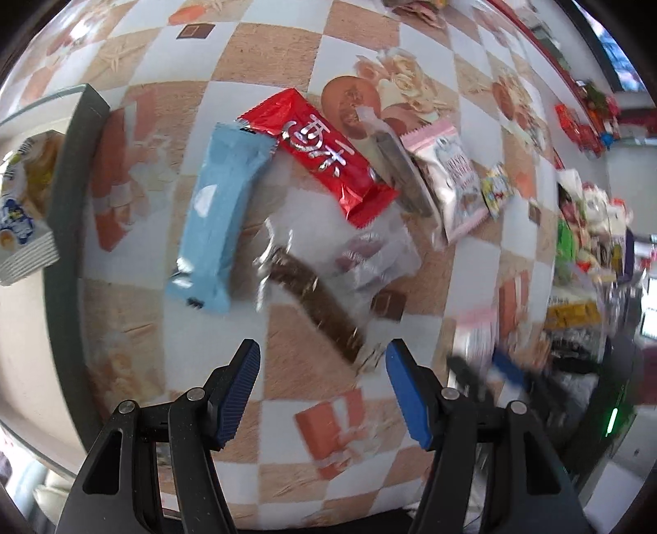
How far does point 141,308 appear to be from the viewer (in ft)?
0.41

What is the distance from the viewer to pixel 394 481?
20.6 centimetres

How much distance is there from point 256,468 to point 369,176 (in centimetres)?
23.0

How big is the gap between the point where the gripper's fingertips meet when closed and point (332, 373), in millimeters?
44

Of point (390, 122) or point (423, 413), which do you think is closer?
point (423, 413)

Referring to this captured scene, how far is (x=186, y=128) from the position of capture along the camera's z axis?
11.6cm

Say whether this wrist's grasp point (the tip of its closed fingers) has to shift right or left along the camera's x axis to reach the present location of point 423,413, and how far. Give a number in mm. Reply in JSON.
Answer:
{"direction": "right", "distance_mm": 29}

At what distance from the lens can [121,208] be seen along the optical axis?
11.2cm

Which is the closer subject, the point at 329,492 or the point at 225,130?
the point at 225,130

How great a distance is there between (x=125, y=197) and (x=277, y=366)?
5.64 inches

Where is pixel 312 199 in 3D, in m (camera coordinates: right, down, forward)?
(-0.006, -0.047, 0.142)

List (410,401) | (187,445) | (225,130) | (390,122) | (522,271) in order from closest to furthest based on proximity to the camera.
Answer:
(187,445), (410,401), (225,130), (390,122), (522,271)

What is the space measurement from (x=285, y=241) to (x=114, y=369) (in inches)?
5.90

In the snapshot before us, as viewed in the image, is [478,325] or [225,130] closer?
[225,130]

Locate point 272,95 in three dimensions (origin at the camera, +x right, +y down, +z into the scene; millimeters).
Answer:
(-31, -115, 125)

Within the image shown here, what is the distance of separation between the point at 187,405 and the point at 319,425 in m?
0.13

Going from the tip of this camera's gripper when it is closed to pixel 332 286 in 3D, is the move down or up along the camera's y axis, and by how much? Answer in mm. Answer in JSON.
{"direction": "up", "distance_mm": 31}

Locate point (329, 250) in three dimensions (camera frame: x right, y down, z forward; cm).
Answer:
(0.3, -1.7, 15.0)

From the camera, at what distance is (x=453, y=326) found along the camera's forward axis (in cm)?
18.6

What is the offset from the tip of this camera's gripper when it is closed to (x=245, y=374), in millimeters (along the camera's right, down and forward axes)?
(-30, 2, -40)

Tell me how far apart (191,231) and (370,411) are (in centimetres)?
17.6

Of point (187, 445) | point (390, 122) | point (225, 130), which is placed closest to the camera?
point (187, 445)

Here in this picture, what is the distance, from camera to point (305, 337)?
15.4cm

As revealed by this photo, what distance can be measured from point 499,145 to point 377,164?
0.15 metres

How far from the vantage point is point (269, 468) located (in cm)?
16.3

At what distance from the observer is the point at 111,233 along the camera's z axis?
11.2cm

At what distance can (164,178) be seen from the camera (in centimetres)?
11.8
